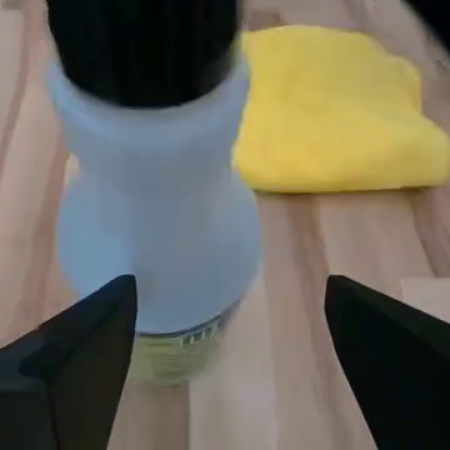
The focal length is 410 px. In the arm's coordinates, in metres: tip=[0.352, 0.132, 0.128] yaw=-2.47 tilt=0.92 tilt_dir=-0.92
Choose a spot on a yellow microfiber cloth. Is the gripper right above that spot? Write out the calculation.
Yellow microfiber cloth: at (338, 135)
Going straight down, the gripper lands at: (210, 392)
Gap right in the picture ≈ 0.092 m
Gap up in the picture ≈ 0.170 m
Picture right, in the arm's axes = (cos(yaw), sin(yaw)) = (cos(-2.47), sin(-2.47)) = (-0.783, -0.622)
Picture up, in the arm's axes = (-sin(yaw), cos(yaw)) = (0.622, -0.783)
Move = gap right × picture right + gap up × picture up = 0.092 × (-0.783, -0.622) + 0.170 × (0.622, -0.783) = (0.034, -0.190) m
Goal = tip + move = (0.352, 0.132) + (0.034, -0.190) = (0.386, -0.058) m
Distance to move = √(0.034² + (-0.190)²) = 0.193 m
Lined up (within 0.02 m)? 0.193 ≥ 0.02, so no
